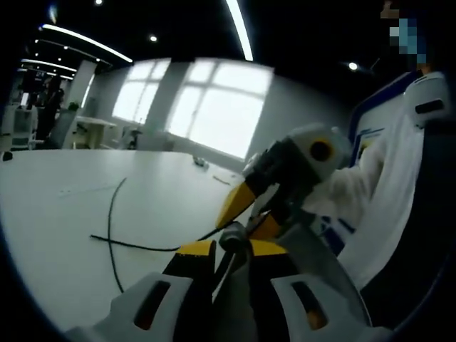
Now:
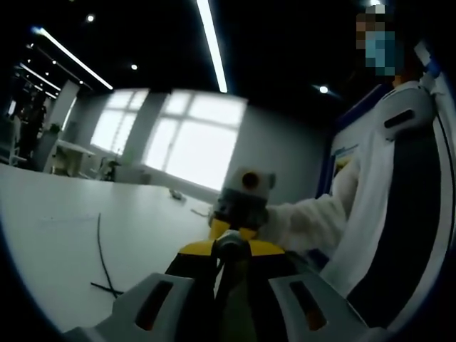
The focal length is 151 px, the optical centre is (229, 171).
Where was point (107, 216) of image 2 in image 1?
[127, 184]
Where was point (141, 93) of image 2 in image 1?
[163, 63]
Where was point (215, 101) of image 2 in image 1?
[240, 69]
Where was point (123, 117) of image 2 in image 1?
[145, 87]
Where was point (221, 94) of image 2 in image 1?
[247, 62]
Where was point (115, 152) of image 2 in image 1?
[137, 122]
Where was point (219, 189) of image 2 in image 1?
[242, 157]
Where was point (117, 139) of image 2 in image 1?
[140, 109]
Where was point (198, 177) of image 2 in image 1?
[222, 144]
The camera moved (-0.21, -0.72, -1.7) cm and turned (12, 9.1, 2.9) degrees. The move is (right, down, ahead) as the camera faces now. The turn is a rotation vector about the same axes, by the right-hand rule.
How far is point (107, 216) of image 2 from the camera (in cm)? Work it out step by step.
Match in image 1: (127, 184)
Lens distortion: too large to triangulate
Estimated depth ≈ 50.4 cm
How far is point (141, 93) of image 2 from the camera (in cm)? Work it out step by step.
Match in image 1: (163, 63)
Lens distortion: too large to triangulate
Estimated depth ≈ 276.6 cm
